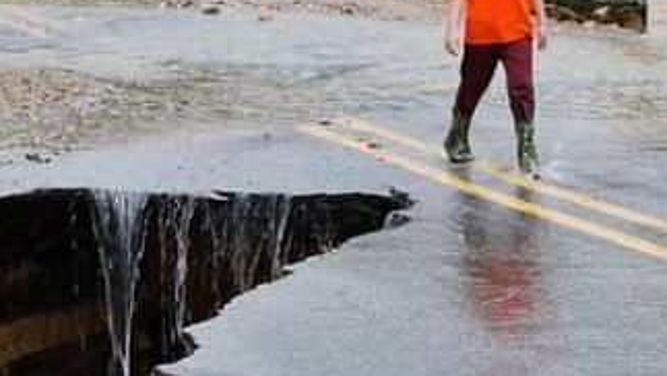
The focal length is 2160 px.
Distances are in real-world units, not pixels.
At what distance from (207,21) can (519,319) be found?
11394 mm

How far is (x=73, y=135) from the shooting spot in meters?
12.7

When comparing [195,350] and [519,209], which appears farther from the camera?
[519,209]

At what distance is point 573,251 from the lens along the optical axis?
9.81m

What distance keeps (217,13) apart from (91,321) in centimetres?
872

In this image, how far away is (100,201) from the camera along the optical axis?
35.9 feet

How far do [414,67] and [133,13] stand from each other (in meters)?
4.75

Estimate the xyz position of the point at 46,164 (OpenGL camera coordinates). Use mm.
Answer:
(-1553, 130, -11658)

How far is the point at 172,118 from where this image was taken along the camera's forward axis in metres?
13.5

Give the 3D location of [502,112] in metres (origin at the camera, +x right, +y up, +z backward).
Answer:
(1.08, 0.48, -13.93)

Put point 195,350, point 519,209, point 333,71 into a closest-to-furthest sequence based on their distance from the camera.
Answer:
point 195,350 → point 519,209 → point 333,71

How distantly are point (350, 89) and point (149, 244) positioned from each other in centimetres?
416

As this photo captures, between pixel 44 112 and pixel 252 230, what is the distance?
10.2 ft

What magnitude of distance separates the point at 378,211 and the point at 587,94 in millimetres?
4591

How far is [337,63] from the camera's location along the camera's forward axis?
54.3 ft

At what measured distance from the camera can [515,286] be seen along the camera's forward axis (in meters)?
9.10

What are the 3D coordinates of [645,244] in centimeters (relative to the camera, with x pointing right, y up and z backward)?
(142, -26, -997)

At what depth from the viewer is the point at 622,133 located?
1323 centimetres

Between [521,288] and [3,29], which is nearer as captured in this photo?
[521,288]

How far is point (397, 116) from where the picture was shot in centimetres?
1363

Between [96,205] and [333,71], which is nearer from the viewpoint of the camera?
[96,205]

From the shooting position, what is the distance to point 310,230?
10811 millimetres

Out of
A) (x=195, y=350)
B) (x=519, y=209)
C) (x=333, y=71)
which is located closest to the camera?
(x=195, y=350)
